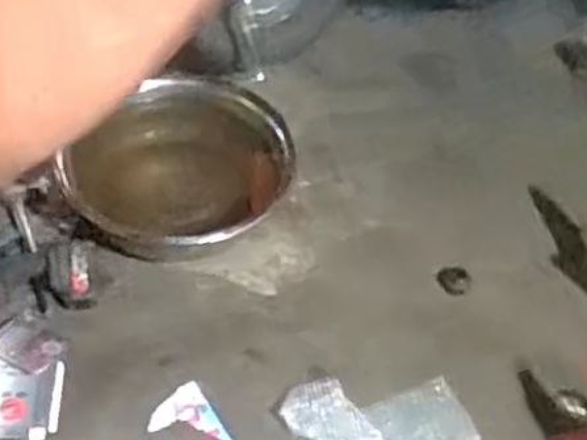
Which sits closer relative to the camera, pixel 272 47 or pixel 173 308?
pixel 173 308

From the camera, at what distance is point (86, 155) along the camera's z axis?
1.841 meters

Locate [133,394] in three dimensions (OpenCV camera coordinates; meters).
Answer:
(-0.275, 0.299, 1.576)

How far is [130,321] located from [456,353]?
2.201 ft

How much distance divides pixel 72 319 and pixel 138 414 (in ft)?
0.727

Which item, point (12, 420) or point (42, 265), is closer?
point (12, 420)

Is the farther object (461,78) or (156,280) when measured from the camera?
(461,78)

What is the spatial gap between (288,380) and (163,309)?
258 millimetres

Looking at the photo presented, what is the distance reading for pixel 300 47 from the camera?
2.061 metres

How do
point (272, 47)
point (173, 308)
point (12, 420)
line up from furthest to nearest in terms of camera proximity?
point (272, 47) > point (173, 308) > point (12, 420)

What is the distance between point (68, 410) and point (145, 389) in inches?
5.35

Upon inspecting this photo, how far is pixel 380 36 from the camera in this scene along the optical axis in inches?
82.80

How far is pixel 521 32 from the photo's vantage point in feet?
7.073

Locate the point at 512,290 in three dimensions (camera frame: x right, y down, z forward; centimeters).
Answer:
(44.6, 14.6, 196.5)

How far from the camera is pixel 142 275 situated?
67.11 inches

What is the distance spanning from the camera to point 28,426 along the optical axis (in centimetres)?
146.1

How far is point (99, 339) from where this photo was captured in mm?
1632

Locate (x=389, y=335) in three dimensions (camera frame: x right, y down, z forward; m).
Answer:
(0.188, 0.230, 1.883)

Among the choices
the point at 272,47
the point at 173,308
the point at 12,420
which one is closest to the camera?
the point at 12,420

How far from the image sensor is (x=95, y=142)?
1843 millimetres

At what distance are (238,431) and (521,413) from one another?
0.596 m

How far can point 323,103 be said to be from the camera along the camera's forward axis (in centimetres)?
208.1

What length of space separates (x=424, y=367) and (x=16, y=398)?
816 mm
